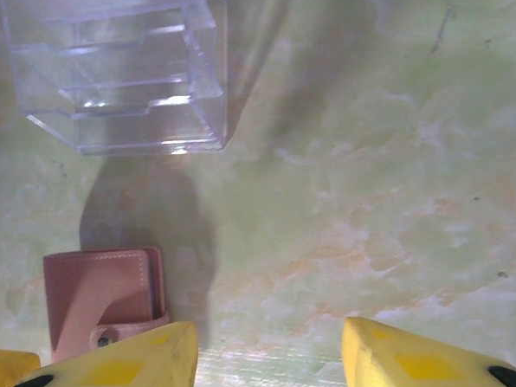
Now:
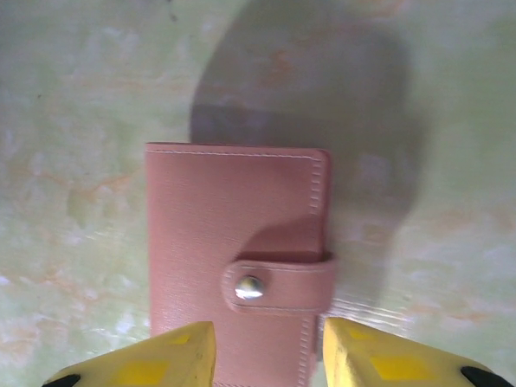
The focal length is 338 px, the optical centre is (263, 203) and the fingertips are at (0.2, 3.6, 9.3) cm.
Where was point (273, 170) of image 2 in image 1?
[115, 265]
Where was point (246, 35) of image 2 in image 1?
[105, 182]
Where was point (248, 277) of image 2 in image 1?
[103, 336]
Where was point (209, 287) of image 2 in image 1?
[83, 346]
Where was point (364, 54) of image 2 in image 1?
[170, 188]
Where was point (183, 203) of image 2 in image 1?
[65, 292]
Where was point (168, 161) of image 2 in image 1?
[56, 266]
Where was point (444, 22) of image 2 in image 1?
[209, 166]
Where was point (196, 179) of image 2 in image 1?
[72, 275]
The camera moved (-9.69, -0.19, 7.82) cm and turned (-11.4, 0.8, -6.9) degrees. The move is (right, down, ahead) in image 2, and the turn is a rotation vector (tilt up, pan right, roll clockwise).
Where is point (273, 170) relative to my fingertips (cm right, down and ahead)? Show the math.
In image 1: (115, 265)
Lens distortion: small
With the camera's turn undone = (115, 265) rotated by (11.4, -0.8, 6.9) degrees = (109, 179)
Disparity in x = 109 - 273 = -164 px
Pixels from centre = 109 - 263 = -154 px
Depth = (focal length × move right - pixels from centre × move ahead) / disparity = (338 × (-9.69) - (-154) × 7.82) / (-164) = (-3275.22 - (-1204.28)) / (-164) = -2070.94 / (-164) = 12.6 cm
Right of the camera = (x - centre x) × depth / focal length = (273 - 263) × 12.6 / 338 = 0.4 cm
Down from the camera = (y - centre y) × depth / focal length = (170 - 203) × 12.6 / 338 = -1.2 cm
From the fingertips = (right, down, depth) - fingertips = (0.4, -1.2, 12.6) - (0.2, 3.6, 9.3) = (0.2, -4.8, 3.3) cm
Between the fingers? no
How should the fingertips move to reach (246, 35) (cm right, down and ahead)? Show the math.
In image 1: (105, 182)
Lens distortion: small
With the camera's turn undone = (105, 182) rotated by (11.4, -0.8, 6.9) degrees = (101, 92)
Disparity in x = 101 - 246 = -145 px
Pixels from centre = 101 - 263 = -162 px
Depth = (focal length × move right - pixels from centre × move ahead) / disparity = (338 × (-9.69) - (-162) × 7.82) / (-145) = (-3275.22 - (-1266.84)) / (-145) = -2008.38 / (-145) = 13.9 cm
Right of the camera = (x - centre x) × depth / focal length = (246 - 263) × 13.9 / 338 = -0.7 cm
Down from the camera = (y - centre y) × depth / focal length = (35 - 203) × 13.9 / 338 = -6.9 cm
From the fingertips = (right, down, depth) - fingertips = (-0.7, -6.9, 13.9) - (0.2, 3.6, 9.3) = (-0.9, -10.5, 4.6) cm
Between the fingers? no
